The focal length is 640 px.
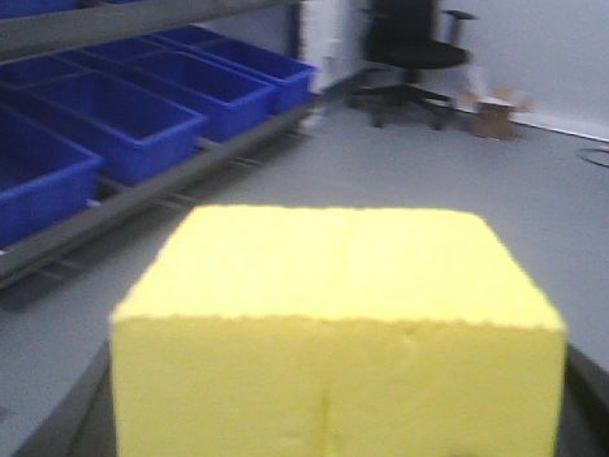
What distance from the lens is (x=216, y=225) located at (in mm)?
100

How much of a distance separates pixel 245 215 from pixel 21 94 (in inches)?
86.59

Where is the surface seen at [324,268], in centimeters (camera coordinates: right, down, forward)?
(0.3, 0.5, 8.7)

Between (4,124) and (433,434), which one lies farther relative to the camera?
(4,124)

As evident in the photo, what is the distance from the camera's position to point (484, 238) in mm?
99

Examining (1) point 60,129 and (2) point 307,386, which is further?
(1) point 60,129

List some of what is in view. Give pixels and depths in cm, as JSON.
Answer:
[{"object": "yellow foam block", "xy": [338, 371], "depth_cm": 7.7}, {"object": "shelf", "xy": [112, 25], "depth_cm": 178.3}]

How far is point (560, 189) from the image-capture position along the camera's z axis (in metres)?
2.85

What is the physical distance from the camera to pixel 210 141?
102.94 inches

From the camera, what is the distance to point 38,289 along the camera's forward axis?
6.179ft

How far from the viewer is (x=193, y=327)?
0.08 meters

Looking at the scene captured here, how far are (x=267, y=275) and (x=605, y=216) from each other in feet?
9.16

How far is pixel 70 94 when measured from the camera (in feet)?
7.62

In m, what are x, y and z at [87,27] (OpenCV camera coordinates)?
(-0.570, -0.530, 1.718)

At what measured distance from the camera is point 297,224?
0.330 feet

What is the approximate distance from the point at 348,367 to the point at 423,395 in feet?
0.03

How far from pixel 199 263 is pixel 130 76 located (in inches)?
101.05

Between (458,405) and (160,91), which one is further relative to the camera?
(160,91)
